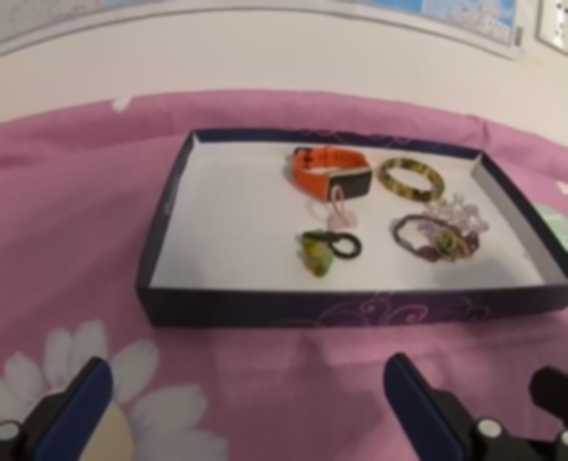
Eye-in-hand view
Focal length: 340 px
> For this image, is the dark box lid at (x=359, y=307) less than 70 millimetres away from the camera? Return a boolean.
false
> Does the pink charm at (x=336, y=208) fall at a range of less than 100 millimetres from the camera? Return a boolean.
false
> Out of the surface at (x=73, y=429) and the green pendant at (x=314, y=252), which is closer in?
the surface at (x=73, y=429)
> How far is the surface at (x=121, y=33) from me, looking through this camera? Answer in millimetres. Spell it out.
two hundred ninety-five millimetres
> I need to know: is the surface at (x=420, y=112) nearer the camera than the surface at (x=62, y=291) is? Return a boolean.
false
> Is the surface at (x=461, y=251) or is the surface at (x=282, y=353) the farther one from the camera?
the surface at (x=461, y=251)
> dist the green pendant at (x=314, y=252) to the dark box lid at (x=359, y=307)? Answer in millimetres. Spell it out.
fifty-one millimetres
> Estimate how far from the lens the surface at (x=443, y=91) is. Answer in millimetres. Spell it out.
three hundred sixty millimetres
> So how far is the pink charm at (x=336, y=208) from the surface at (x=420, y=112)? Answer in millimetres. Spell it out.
two hundred nineteen millimetres
